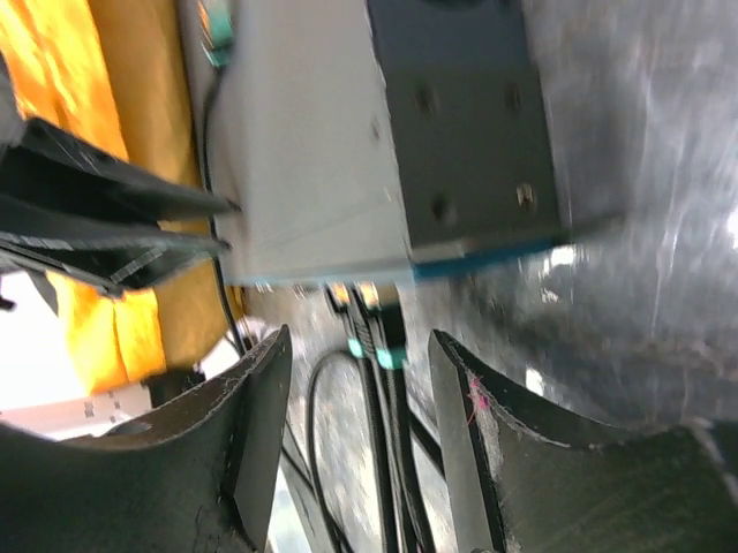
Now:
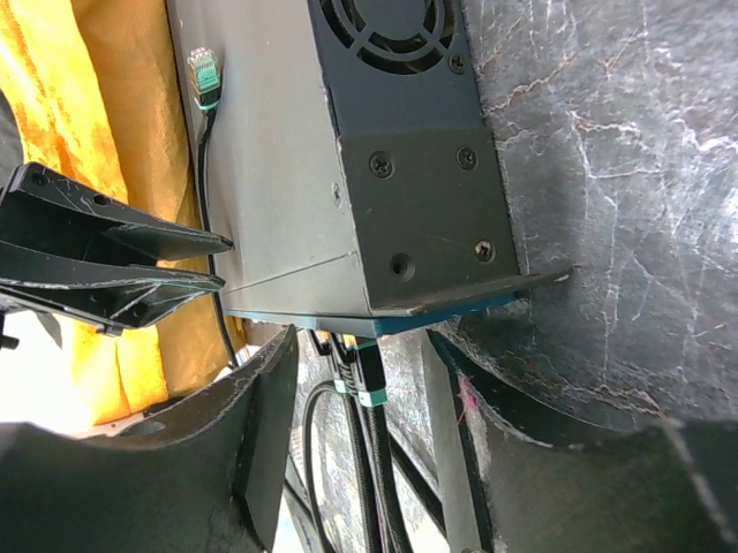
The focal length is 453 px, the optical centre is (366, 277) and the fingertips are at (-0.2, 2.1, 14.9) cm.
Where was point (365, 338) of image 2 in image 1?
[391, 291]
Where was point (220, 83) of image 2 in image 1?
[234, 34]
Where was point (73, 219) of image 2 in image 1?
[75, 178]
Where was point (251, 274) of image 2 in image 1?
[261, 236]
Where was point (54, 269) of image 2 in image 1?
[56, 226]
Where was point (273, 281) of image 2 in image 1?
[288, 239]
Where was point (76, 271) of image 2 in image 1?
[79, 230]
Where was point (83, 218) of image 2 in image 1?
[85, 177]
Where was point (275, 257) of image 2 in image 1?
[291, 213]
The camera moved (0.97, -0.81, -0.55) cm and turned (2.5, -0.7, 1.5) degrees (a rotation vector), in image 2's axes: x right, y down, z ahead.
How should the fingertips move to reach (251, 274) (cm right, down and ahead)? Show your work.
Match in image 1: (261, 236)
Lens distortion: small
Corrected for the turn = (261, 236) rotated by (-2.5, 0.7, -1.5) degrees = (266, 259)
Parallax in x = 266 − 251 = 15 px
Pixels from centre = 266 − 366 = -100 px
Depth = (focal length × move right − pixels from centre × move ahead) ÷ parallax = (453 × 0.97 − (-100) × (-0.55)) ÷ 15 = (439.41 − 55) ÷ 15 = 384.41 ÷ 15 = 25.6 cm
Right of the camera = (x − centre x) × depth ÷ focal length = (251 − 366) × 25.6 ÷ 453 = -6.5 cm
Down from the camera = (y − centre y) × depth ÷ focal length = (274 − 277) × 25.6 ÷ 453 = -0.2 cm
From the fingertips = (right, down, depth) − fingertips = (-6.5, -0.2, 25.6) − (-0.2, 2.1, 14.9) = (-6.3, -2.3, 10.7) cm
Between the fingers? no
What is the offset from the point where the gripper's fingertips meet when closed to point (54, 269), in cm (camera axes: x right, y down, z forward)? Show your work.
Match in image 1: (56, 226)
Lens distortion: small
Corrected for the turn = (56, 226) rotated by (-2.5, 0.7, -1.5) degrees = (64, 254)
Parallax in y = 254 − 269 = -15 px
Pixels from centre = 254 − 277 = -23 px
Depth = (focal length × move down − pixels from centre × move ahead) ÷ parallax = (453 × (-0.81) − (-23) × (-0.55)) ÷ (-15) = (-366.93 − 12.65) ÷ (-15) = -379.58 ÷ (-15) = 25.3 cm
Right of the camera ≈ -17.7 cm
Down from the camera ≈ -0.5 cm
From the fingertips = (right, down, depth) − fingertips = (-17.7, -0.5, 25.3) − (-0.2, 2.1, 14.9) = (-17.5, -2.6, 10.4) cm
Between the fingers? no
